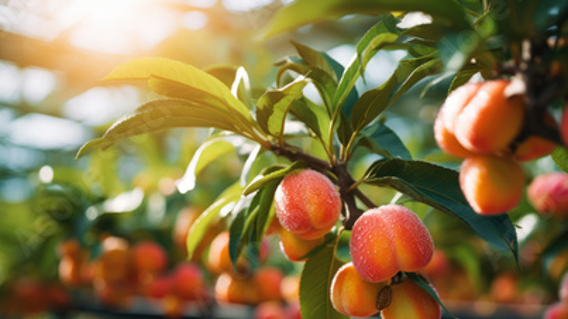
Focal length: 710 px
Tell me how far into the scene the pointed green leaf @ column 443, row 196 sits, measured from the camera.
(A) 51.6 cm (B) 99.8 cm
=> A
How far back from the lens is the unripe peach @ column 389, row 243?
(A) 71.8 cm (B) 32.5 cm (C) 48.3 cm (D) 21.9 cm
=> C
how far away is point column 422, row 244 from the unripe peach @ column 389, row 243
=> 2.5 cm
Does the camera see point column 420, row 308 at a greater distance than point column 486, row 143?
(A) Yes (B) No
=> A
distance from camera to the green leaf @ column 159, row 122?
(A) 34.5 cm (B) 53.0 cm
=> B
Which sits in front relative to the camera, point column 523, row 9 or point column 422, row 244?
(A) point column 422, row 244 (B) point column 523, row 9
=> B
